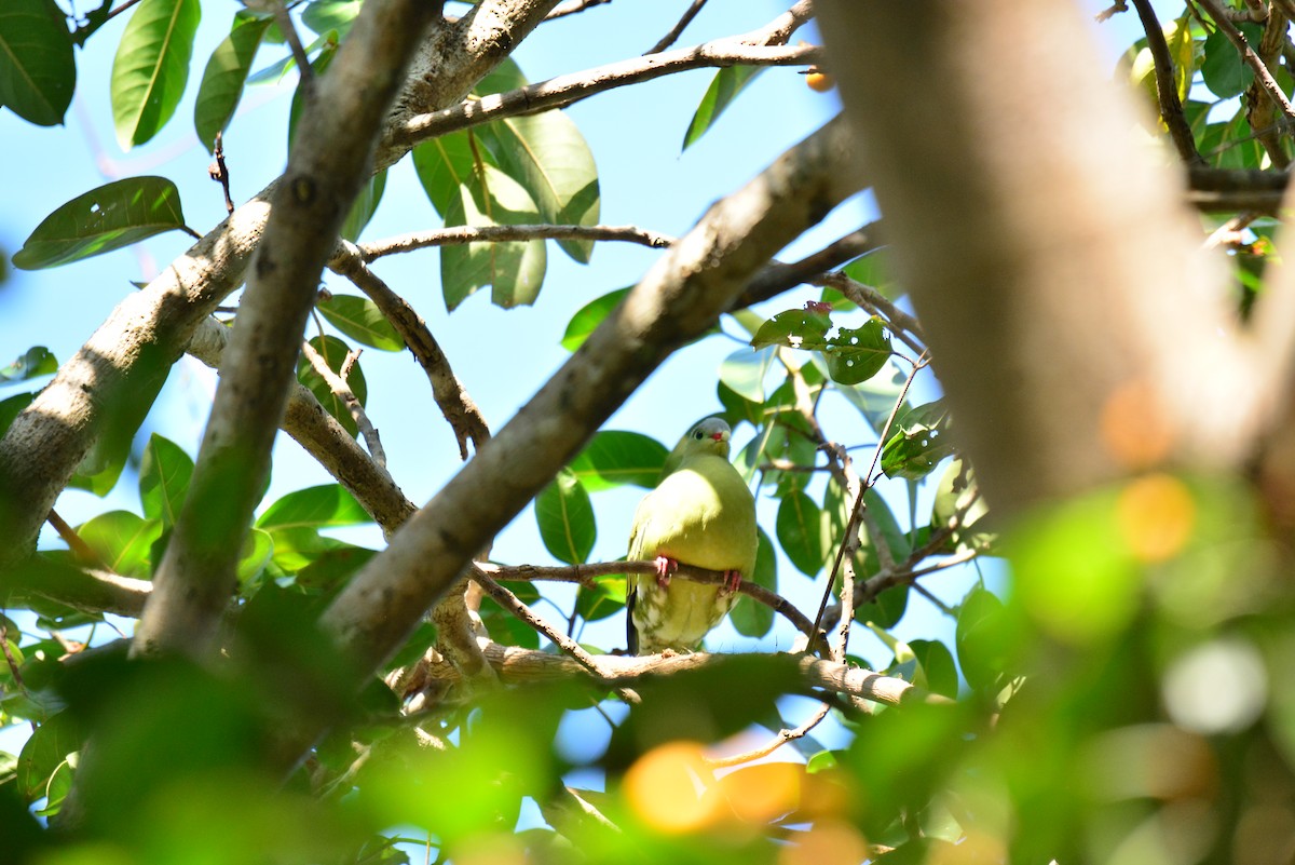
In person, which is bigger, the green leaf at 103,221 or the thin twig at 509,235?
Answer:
The thin twig
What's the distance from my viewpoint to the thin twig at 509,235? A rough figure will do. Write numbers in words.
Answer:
Five feet
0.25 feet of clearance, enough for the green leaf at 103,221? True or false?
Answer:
True
